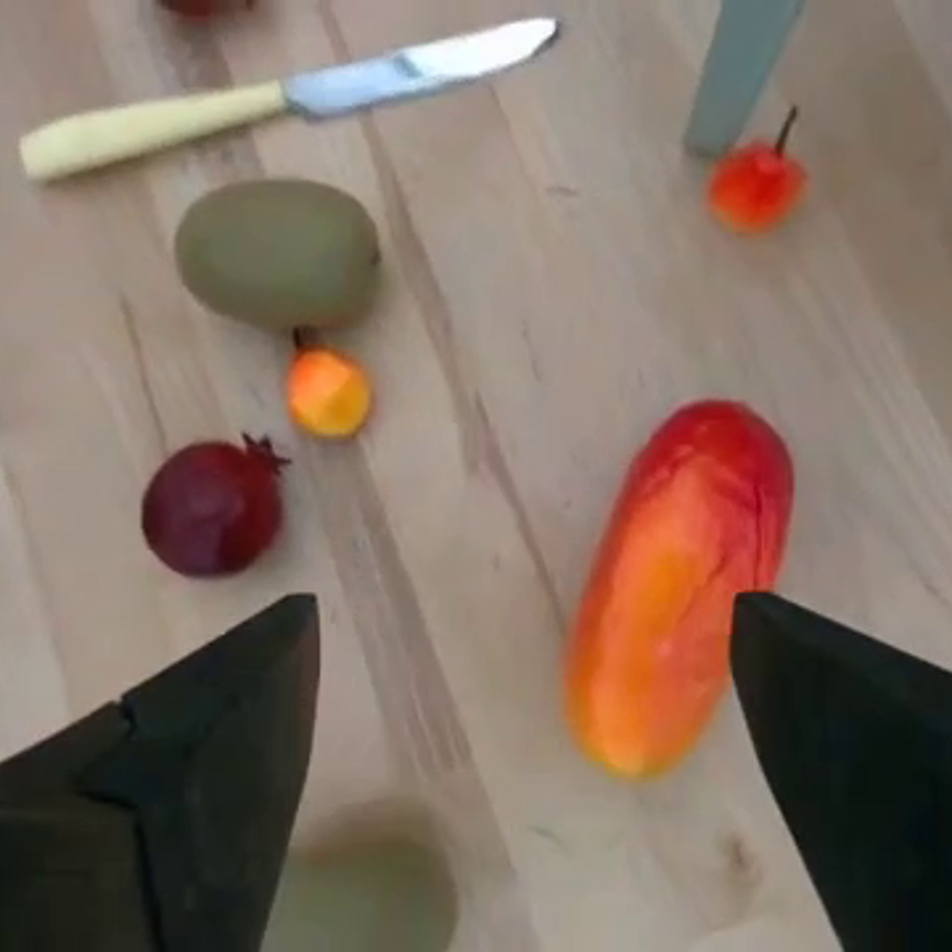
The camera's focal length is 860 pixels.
**Question:** In the camera image, which way does the gripper travel when it goes straight from the larger orange-red oblong fruit at 696,530 over to the brown-green oval fruit at 273,241: right or left?
**Answer:** left

**Question:** A sideways reach starts at the larger orange-red oblong fruit at 696,530 and ends at the brown-green oval fruit at 273,241. Which image direction is that, left or right?
**Answer:** left

**Question:** Pushed sideways the long way to the frame's border, which border does the knife at 104,136 hit, left or right?
**Answer:** right

